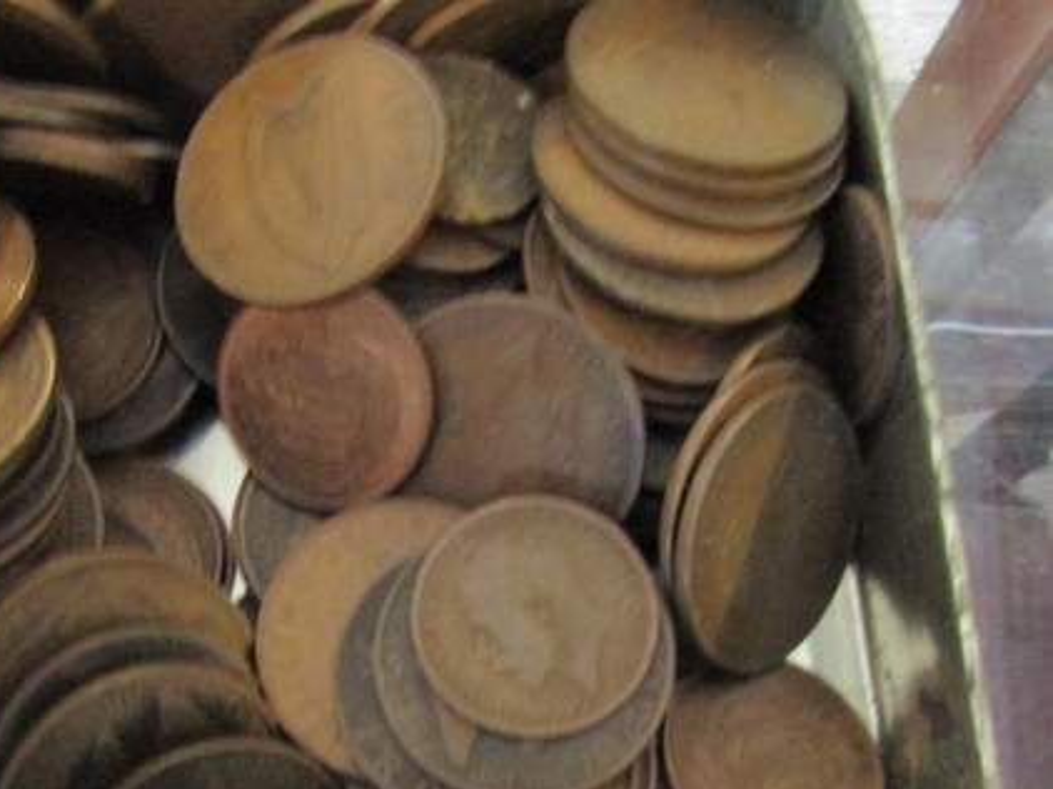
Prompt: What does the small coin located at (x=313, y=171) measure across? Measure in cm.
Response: A grasp on the small coin located at (x=313, y=171) requires a jaw opening of about 3.2 cm.

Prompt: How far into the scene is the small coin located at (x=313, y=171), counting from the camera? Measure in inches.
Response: The range from the camera to the small coin located at (x=313, y=171) is 7.7 in.

